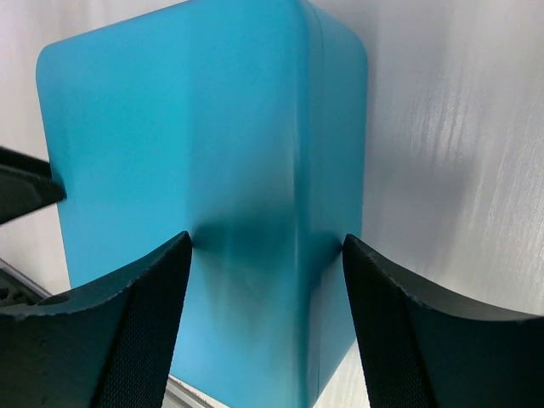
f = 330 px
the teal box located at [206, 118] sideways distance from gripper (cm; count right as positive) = -2.3
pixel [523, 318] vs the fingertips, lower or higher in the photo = lower
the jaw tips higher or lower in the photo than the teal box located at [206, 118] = lower
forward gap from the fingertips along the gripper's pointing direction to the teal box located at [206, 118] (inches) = 1.0
